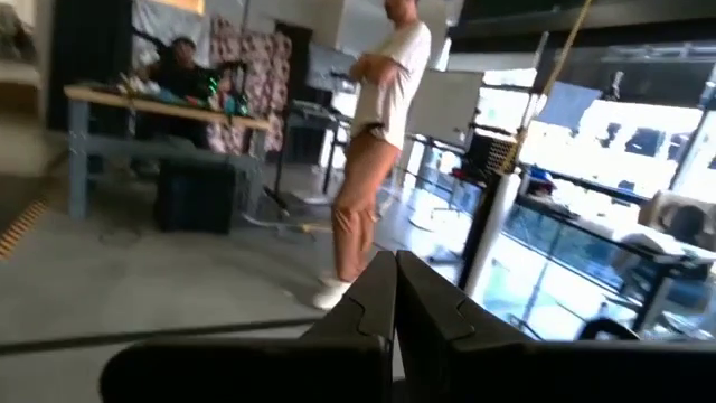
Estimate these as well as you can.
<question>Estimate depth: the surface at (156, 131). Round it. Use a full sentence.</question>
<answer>Measured from the camera, the surface at (156, 131) is 2.50m away.</answer>
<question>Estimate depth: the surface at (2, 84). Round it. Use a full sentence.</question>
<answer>Measured from the camera, the surface at (2, 84) is 3.93m away.</answer>
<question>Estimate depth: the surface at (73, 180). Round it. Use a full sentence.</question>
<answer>Measured from the camera, the surface at (73, 180) is 2.37m away.</answer>
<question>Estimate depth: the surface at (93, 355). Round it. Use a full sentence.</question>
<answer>Measured from the camera, the surface at (93, 355) is 1.37m away.</answer>
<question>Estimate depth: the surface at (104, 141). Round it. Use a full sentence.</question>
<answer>Measured from the camera, the surface at (104, 141) is 2.33m away.</answer>
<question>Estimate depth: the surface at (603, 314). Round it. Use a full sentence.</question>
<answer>Measured from the camera, the surface at (603, 314) is 2.78m away.</answer>
